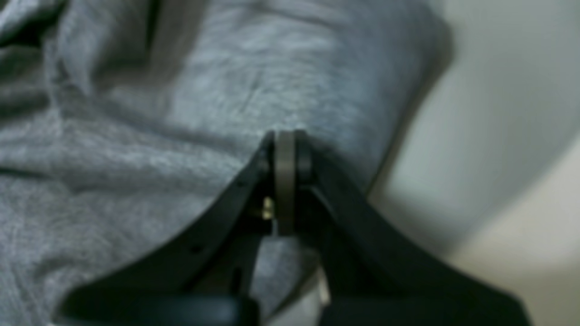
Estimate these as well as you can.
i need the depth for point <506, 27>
10.7 centimetres from the camera.

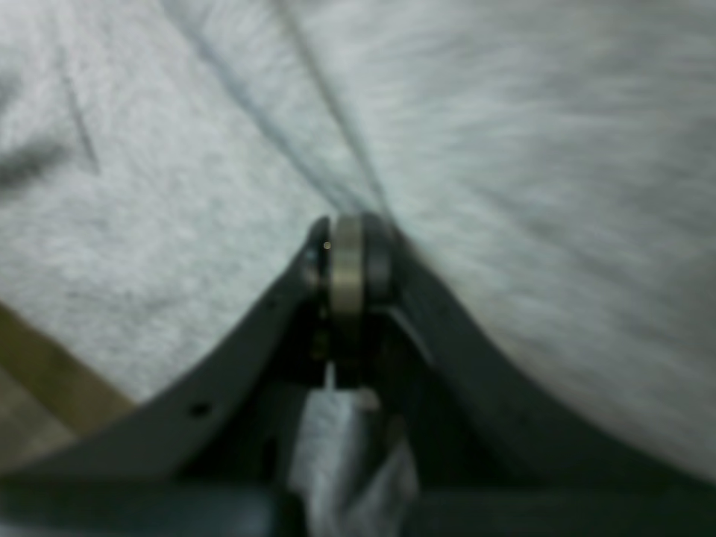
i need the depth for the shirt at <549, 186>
11.2 centimetres from the camera.

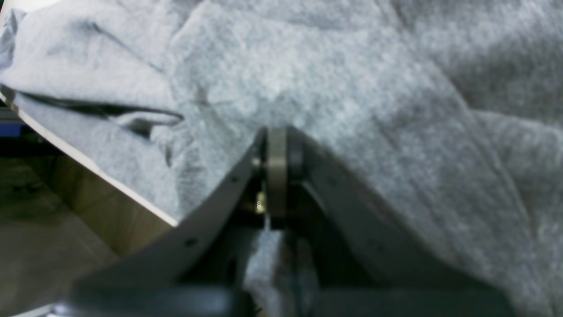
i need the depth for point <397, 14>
10.9 centimetres from the camera.

